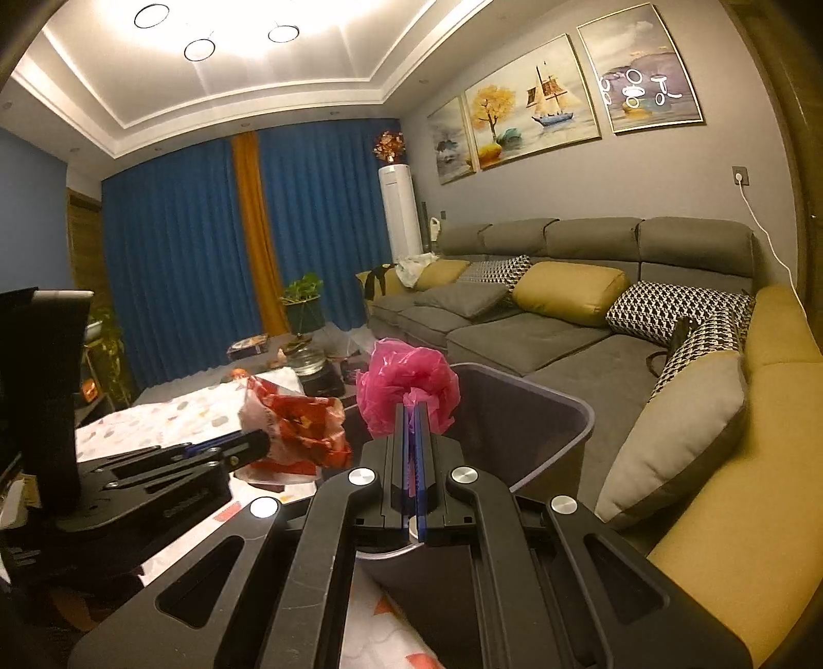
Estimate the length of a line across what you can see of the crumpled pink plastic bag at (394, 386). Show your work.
Real size ≈ 5.6 cm
Edge pixels: (357, 389), (459, 383)
Size in pixels = √((459 − 357)² + (389 − 383)²) = 102 px
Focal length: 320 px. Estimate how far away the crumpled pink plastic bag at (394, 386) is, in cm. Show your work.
Distance = focal length × real size ÷ size in pixels = 320 × 5.6 ÷ 102 = 17.6 cm
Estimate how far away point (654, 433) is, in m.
0.350
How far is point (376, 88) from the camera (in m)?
2.589
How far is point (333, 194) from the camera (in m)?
3.095
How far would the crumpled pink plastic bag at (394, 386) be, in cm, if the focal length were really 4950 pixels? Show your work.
Distance = focal length × real size ÷ size in pixels = 4950 × 5.6 ÷ 102 = 271.8 cm
